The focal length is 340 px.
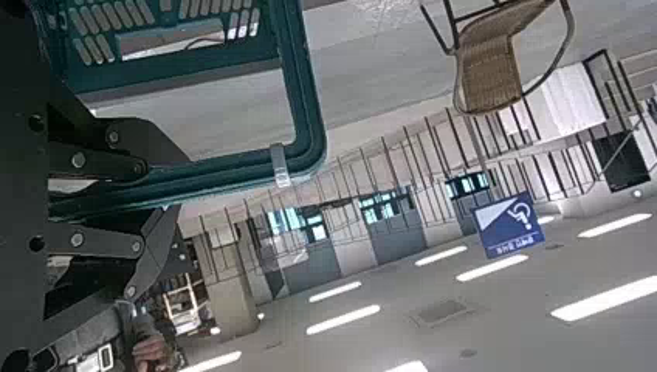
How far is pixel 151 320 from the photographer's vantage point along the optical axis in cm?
109.7

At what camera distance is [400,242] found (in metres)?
7.657

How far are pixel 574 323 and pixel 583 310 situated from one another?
0.739 ft

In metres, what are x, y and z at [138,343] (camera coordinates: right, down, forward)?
(-0.550, 0.441, 0.956)

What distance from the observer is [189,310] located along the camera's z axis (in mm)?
6268

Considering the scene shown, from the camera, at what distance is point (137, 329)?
1.018 metres

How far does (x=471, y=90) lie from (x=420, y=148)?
3111mm

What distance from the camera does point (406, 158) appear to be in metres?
4.926

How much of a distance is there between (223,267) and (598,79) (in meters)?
6.531

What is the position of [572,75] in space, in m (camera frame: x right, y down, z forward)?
(3.215, -1.530, 4.431)

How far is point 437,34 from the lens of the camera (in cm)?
188.7

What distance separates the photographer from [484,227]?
3.511 meters

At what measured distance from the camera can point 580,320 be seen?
9.982ft

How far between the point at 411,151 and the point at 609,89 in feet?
8.963

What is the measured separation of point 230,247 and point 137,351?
5520 millimetres

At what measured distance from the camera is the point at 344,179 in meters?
5.110

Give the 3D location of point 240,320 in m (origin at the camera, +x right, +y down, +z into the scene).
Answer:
(-1.666, 2.425, 6.231)
